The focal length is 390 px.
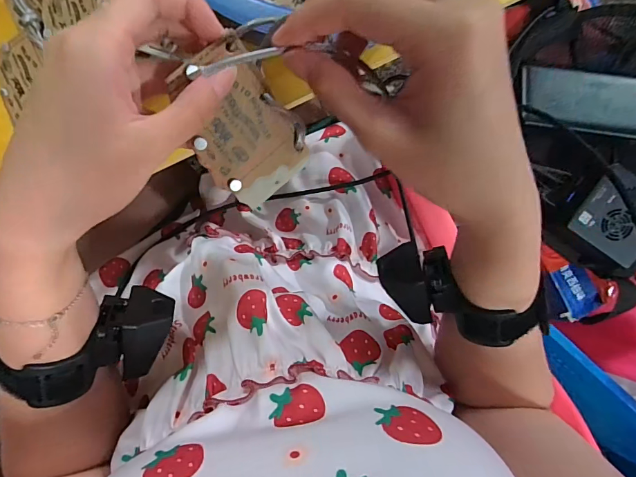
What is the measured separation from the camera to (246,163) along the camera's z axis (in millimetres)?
222

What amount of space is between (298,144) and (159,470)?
0.611 ft

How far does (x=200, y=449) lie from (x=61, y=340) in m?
0.096

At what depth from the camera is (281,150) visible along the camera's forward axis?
0.229 meters

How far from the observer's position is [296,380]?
239 millimetres

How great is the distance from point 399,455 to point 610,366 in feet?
2.398

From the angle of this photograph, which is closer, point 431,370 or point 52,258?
point 52,258

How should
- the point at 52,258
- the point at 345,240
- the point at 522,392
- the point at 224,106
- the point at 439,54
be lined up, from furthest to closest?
the point at 345,240 > the point at 522,392 > the point at 224,106 > the point at 52,258 > the point at 439,54

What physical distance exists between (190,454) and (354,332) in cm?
14.8

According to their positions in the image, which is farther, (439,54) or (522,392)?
(522,392)

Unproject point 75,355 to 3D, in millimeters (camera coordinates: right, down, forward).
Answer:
(-140, 68, 219)

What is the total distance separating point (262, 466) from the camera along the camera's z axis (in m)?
0.181

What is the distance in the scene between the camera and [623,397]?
632 mm

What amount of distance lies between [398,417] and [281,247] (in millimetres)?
226

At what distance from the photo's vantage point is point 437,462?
0.179m

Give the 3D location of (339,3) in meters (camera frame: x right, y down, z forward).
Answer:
(0.008, -0.088, 0.146)

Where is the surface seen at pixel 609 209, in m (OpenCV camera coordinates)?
(0.269, -0.027, 0.372)

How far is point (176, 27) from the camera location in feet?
0.618

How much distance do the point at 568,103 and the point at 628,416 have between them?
552mm

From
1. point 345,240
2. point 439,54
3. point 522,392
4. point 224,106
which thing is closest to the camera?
point 439,54

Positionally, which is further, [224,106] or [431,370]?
[431,370]

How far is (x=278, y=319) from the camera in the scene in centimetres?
28.6

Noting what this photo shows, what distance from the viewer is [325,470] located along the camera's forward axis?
176mm
